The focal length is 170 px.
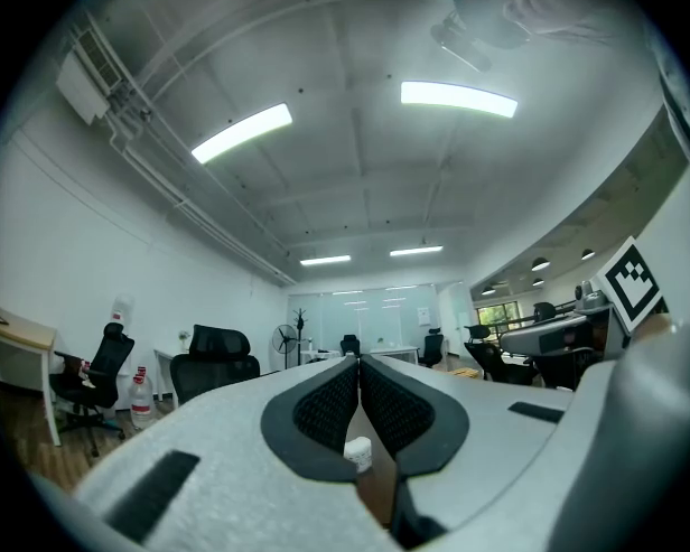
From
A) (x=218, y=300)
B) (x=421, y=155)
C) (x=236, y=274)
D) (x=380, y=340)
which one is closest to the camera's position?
(x=421, y=155)

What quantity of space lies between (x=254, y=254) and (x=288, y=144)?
2.170 m

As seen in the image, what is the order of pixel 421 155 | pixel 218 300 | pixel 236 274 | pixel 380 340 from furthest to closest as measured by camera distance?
1. pixel 380 340
2. pixel 236 274
3. pixel 218 300
4. pixel 421 155

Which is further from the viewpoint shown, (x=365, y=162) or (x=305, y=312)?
(x=305, y=312)

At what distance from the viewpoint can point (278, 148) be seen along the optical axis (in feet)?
7.231

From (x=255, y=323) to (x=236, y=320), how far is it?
61.6 cm

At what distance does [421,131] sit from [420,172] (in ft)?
2.537

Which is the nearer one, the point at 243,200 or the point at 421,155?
the point at 421,155

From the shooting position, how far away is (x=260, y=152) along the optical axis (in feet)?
7.220

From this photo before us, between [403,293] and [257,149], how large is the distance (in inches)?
179.10

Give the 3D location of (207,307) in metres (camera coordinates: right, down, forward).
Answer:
(-2.449, 0.567, 2.559)

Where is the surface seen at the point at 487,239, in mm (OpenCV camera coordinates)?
(3418, -882, 3253)

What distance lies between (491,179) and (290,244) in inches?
196.22

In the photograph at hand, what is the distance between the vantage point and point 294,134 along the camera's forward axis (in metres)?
2.028

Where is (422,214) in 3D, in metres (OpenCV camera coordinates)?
(1.874, -1.493, 3.712)

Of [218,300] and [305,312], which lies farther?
[305,312]

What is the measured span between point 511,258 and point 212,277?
5.873 m

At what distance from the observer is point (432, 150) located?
222.6 centimetres

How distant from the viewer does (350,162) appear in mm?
2577

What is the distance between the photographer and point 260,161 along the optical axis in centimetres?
237.8

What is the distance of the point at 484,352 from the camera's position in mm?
1301

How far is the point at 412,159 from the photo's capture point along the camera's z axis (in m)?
2.439

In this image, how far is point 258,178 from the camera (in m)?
2.706
